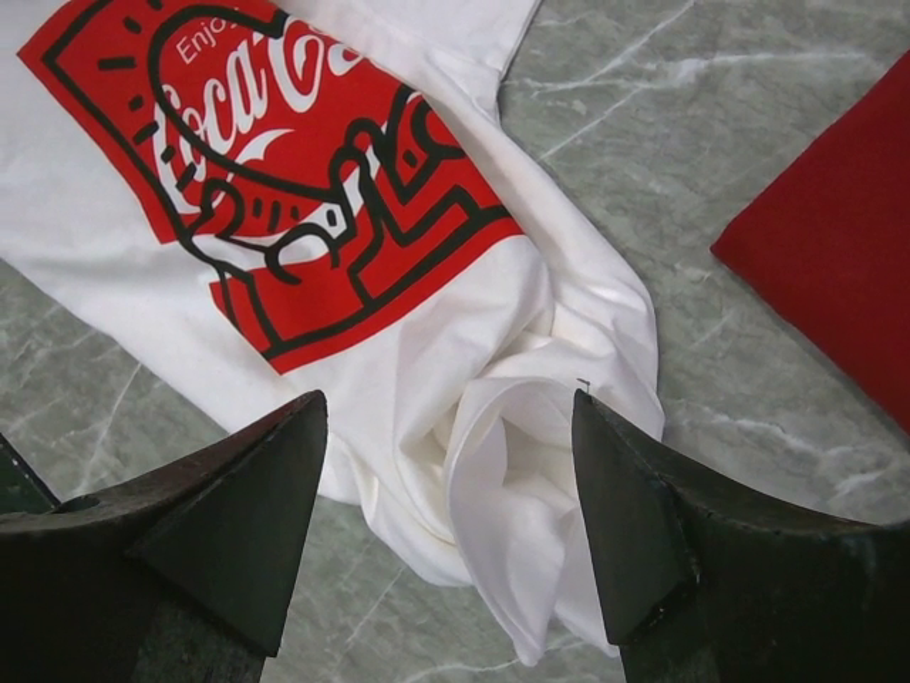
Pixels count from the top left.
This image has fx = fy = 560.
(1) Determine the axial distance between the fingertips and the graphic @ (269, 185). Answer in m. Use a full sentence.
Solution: The fingertips would draw level with the graphic @ (269, 185) after a forward move of 0.185m.
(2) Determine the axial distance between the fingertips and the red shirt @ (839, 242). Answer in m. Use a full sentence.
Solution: The fingertips would draw level with the red shirt @ (839, 242) after a forward move of 0.101m.
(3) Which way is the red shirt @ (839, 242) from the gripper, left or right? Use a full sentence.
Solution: Horizontally, the red shirt @ (839, 242) is offset from the gripper to the right.
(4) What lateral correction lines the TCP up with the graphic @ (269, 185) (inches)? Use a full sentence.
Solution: Measured left/right from the fingertips, the graphic @ (269, 185) sits 4.2in to the left.
